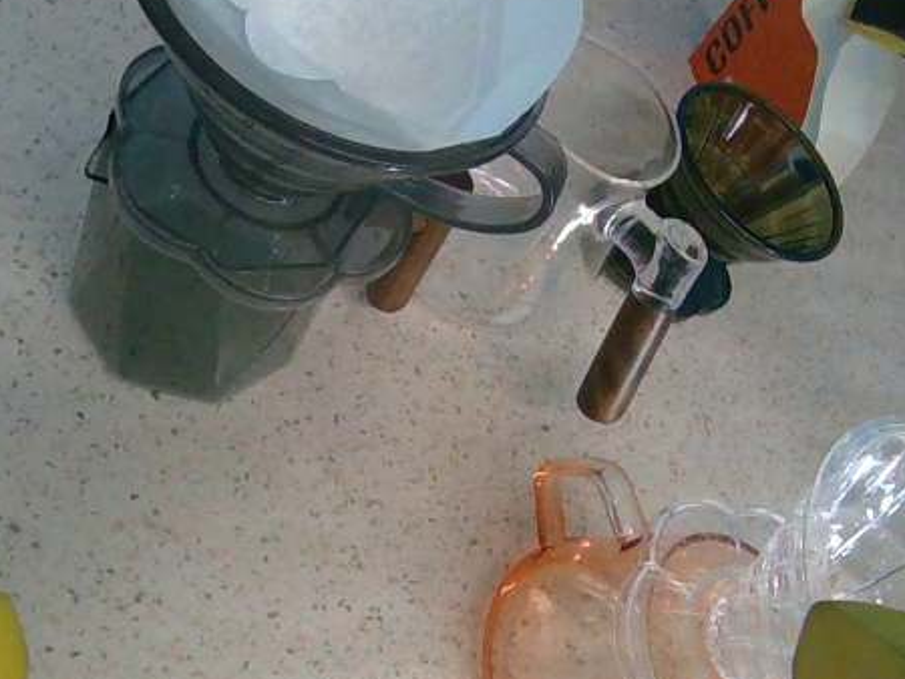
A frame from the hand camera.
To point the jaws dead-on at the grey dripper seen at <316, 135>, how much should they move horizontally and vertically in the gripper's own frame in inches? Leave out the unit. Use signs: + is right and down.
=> (-0.7, -1.6)
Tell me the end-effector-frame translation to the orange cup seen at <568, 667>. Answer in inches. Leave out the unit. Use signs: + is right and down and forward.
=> (2.6, 7.5, 6.4)
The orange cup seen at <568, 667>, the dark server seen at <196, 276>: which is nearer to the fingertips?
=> dark server
